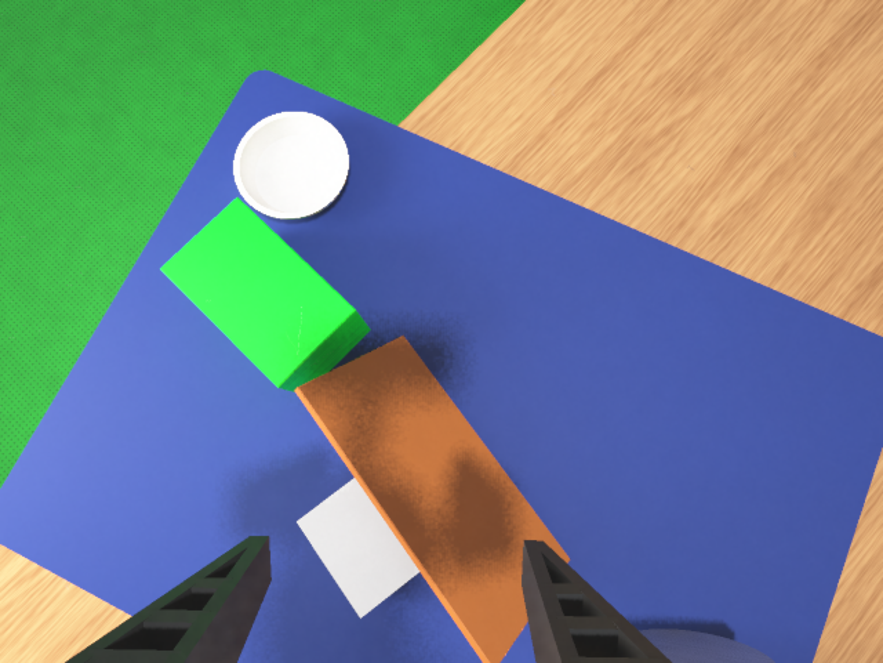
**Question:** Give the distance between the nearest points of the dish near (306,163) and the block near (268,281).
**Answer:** 0.006 m

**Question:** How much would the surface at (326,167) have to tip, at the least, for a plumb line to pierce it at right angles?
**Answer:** 0 deg

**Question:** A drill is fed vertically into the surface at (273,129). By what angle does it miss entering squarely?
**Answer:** 67 deg

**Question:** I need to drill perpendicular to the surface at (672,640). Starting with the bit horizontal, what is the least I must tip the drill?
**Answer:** 0 deg

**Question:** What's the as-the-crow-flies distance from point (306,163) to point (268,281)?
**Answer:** 0.099 m

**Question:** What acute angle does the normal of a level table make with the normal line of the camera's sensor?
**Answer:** 10 deg

